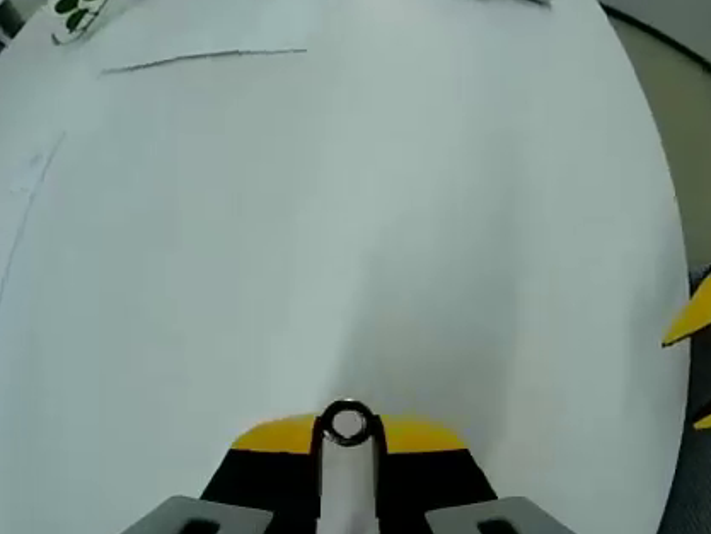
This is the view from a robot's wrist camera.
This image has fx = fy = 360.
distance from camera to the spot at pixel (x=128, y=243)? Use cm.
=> About 22.1 cm
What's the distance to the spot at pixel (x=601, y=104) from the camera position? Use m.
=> About 0.232 m
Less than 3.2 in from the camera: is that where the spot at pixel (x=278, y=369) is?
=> No
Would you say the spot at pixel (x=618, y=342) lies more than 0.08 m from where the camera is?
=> Yes
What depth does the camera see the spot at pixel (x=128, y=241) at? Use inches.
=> About 8.7 in
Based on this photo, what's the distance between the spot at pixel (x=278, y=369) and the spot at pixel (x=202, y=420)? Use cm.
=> About 5.8 cm
